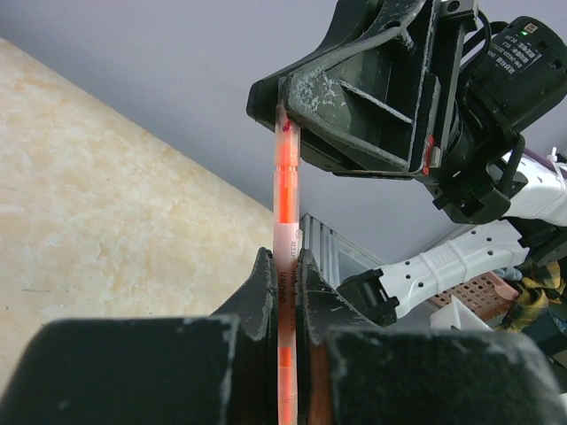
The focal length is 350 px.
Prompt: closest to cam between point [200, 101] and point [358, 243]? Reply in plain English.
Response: Closer: point [200, 101]

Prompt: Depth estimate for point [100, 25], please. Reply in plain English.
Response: Its depth is about 0.596 m.

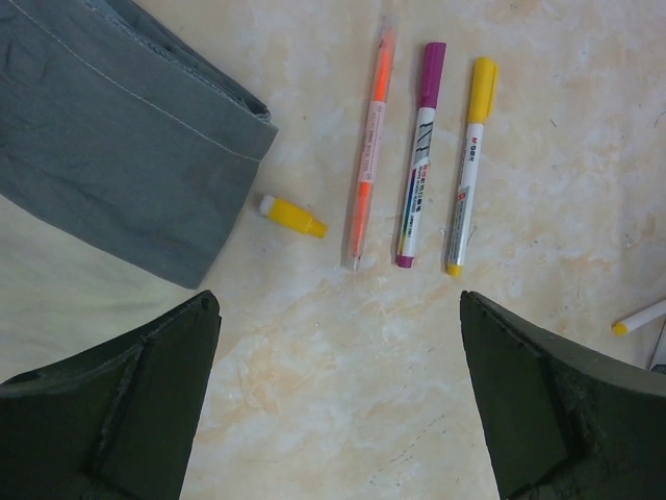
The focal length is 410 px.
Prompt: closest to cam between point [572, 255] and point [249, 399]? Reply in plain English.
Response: Closer: point [249, 399]

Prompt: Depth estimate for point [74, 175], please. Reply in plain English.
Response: Its depth is about 0.181 m.

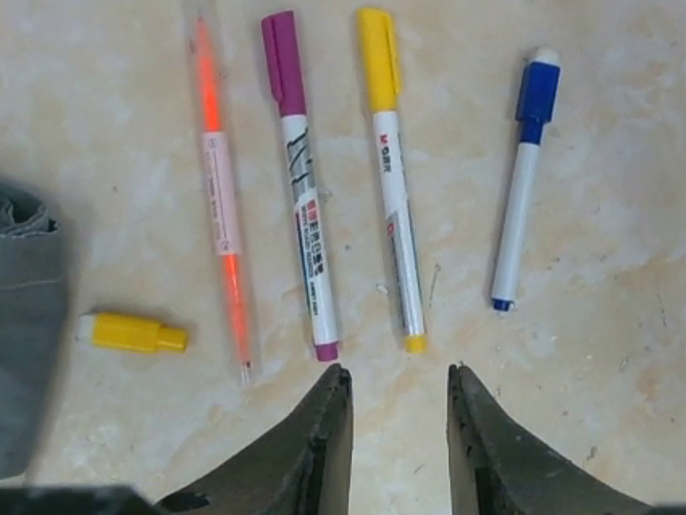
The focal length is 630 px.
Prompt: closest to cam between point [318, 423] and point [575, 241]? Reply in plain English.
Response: Closer: point [318, 423]

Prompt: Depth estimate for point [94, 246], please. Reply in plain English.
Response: Its depth is about 0.263 m.

